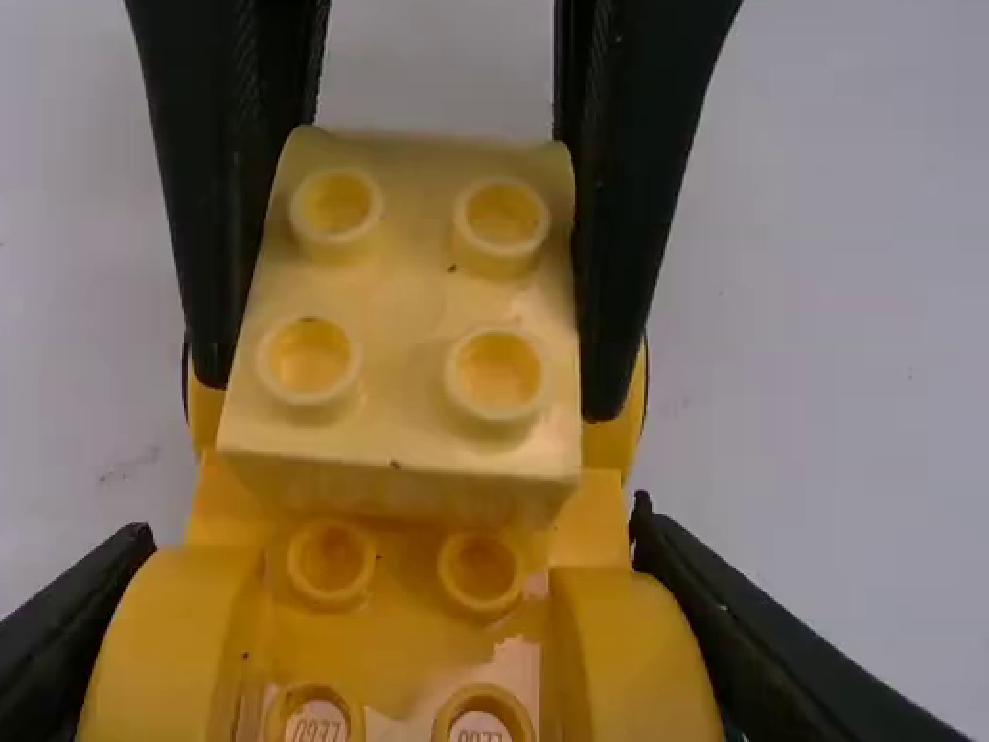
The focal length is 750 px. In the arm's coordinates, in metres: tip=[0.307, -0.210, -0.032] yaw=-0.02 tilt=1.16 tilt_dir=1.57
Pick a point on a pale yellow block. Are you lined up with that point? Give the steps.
Pale yellow block: pixel (416, 294)
Going straight down, the gripper lands at: (395, 560)
Gap right in the image ≈ 0.004 m
Gap up in the image ≈ 0.014 m
Image right, in the arm's axes = (cos(yaw), sin(yaw)) = (cos(-0.02), sin(-0.02)) = (1.000, -0.020)
Image up, in the arm's axes = (-sin(yaw), cos(yaw)) = (0.020, 1.000)
Move = gap right × image right + gap up × image up = 0.004 × (1.000, -0.020) + 0.014 × (0.020, 1.000) = (0.004, 0.014) m
New position = tip + move = (0.307, -0.210) + (0.004, 0.014) = (0.311, -0.196) m
Length of the move = √(0.004² + 0.014²) = 0.015 m
Lined up (within 0.02 m)? 0.015 < 0.02, so yes
